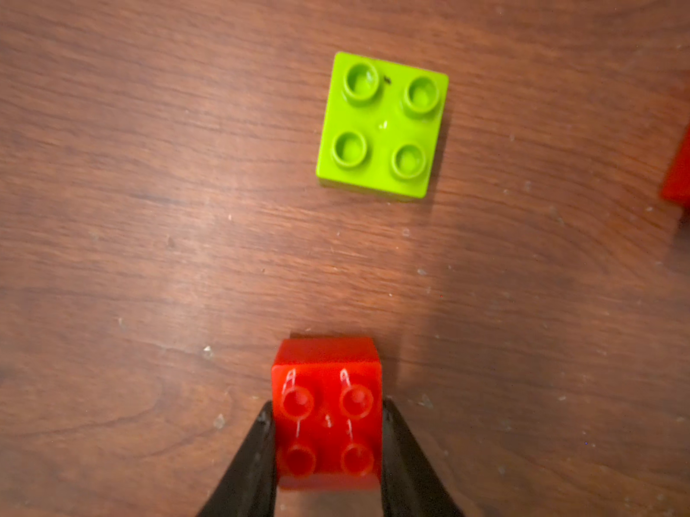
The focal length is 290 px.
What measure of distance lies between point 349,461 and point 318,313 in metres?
0.042

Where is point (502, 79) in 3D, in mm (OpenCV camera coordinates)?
(51, -54, 96)

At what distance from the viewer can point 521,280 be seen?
106 mm

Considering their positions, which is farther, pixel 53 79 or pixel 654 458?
pixel 654 458

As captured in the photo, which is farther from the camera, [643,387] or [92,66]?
[643,387]

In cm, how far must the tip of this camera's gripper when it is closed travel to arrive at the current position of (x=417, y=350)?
3.7

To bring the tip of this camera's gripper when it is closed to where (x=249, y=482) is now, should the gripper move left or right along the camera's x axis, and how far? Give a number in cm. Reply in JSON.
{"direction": "left", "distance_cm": 1.7}

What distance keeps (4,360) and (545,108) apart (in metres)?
0.208

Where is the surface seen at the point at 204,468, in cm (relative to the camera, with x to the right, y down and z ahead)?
(-5.4, 7.5, 11.0)

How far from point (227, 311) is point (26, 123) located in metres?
0.089

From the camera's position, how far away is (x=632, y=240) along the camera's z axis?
0.346ft

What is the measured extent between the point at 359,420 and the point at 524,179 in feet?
0.297

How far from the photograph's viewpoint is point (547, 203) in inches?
4.02

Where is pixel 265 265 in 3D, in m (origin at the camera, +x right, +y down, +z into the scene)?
(-0.028, 0.002, 0.101)

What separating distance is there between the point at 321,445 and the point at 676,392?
133 millimetres

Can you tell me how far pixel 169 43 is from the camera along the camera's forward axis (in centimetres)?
9.0

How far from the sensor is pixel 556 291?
0.350ft

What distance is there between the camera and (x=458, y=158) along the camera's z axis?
99 mm

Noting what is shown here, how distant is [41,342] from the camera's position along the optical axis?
0.331ft

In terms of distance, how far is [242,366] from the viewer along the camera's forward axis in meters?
0.105

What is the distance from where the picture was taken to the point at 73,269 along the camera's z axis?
98mm

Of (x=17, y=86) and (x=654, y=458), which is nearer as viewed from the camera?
(x=17, y=86)

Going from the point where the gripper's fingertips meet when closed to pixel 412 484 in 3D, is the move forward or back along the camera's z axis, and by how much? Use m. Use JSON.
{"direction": "back", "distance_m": 0.032}

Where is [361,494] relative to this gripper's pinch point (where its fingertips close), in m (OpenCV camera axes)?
(0.010, 0.037, 0.019)

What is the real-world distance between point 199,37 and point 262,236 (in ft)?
0.207
